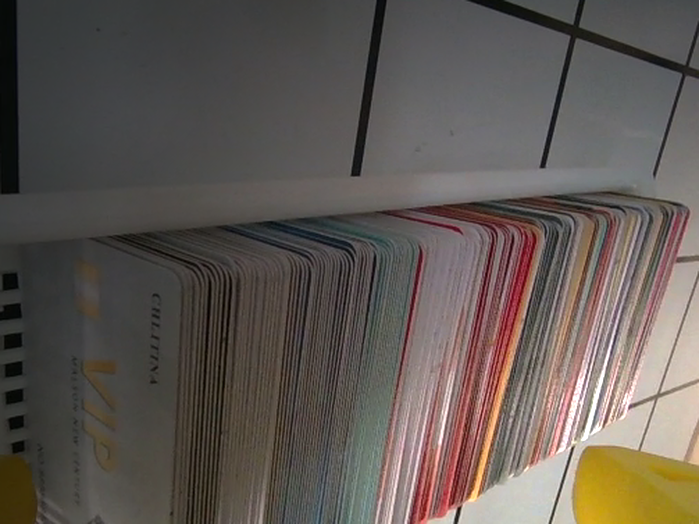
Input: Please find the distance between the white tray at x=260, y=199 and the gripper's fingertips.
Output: Estimated at 2.1 in.
